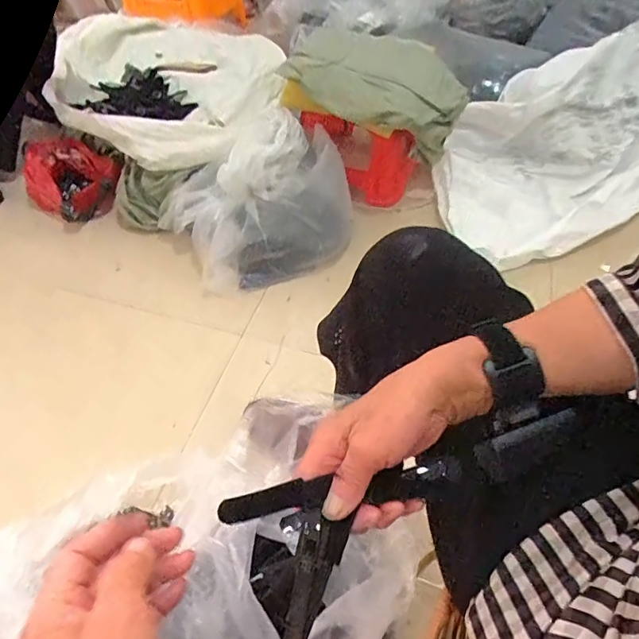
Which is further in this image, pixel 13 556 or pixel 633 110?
pixel 633 110

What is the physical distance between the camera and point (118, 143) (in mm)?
1134

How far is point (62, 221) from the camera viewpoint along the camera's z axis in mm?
1181

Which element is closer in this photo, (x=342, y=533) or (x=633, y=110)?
(x=342, y=533)

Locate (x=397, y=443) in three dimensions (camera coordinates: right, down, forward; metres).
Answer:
(0.049, 0.077, 0.301)

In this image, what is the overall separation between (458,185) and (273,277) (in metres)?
0.570

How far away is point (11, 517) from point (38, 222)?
759 millimetres

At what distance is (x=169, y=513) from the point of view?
0.752 m

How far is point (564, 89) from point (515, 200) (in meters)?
0.283

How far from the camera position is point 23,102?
134.2cm

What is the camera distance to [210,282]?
1.035 m

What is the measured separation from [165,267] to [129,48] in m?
0.826

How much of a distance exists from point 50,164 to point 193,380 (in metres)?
0.725

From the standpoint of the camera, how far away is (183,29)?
1.612 m

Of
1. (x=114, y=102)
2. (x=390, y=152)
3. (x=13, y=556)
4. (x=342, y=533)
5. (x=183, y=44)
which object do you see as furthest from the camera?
(x=183, y=44)

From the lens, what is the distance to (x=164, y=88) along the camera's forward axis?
1331 millimetres

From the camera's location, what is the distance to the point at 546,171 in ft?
4.210

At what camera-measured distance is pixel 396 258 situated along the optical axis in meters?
0.460

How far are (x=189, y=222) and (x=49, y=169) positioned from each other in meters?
0.425

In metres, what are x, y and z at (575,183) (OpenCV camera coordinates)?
(0.686, -0.366, 1.292)

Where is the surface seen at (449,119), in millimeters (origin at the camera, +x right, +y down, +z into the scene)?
(295, -453, 1091)

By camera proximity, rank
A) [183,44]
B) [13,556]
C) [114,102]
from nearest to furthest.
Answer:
[13,556], [114,102], [183,44]

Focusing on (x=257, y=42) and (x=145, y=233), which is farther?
(x=257, y=42)
